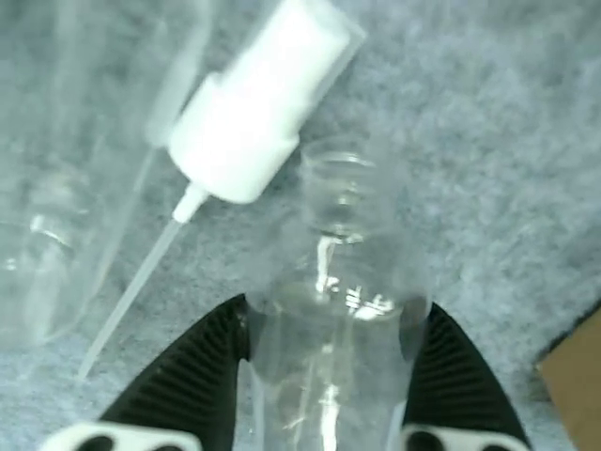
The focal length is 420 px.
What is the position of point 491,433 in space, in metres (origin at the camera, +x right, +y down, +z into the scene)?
(0.032, 0.037, 0.076)

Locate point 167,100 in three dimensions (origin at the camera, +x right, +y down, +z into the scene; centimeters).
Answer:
(-3.2, -2.8, 9.6)

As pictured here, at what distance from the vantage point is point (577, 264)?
0.112 meters

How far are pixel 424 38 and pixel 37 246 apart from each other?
4.55 inches

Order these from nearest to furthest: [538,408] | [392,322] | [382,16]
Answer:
[382,16], [392,322], [538,408]

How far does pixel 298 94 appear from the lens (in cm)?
8.1

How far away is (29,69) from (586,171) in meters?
0.129

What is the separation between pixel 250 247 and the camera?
115 millimetres

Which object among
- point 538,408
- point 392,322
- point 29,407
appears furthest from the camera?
point 29,407

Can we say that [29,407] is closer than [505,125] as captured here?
No

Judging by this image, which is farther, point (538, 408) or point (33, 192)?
point (538, 408)

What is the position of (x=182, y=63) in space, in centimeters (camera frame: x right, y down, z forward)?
(-2.8, -3.5, 9.1)

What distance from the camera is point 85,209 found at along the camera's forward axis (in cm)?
11.3

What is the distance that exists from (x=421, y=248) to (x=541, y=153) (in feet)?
0.115

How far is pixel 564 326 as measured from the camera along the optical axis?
0.124 m

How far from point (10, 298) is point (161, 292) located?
50 mm

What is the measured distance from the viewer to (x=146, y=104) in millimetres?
97

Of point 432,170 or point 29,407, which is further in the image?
point 29,407

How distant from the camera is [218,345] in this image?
3.98 inches

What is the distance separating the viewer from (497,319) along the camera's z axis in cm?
12.4

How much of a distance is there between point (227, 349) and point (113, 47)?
0.236ft

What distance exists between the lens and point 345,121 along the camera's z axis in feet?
0.313
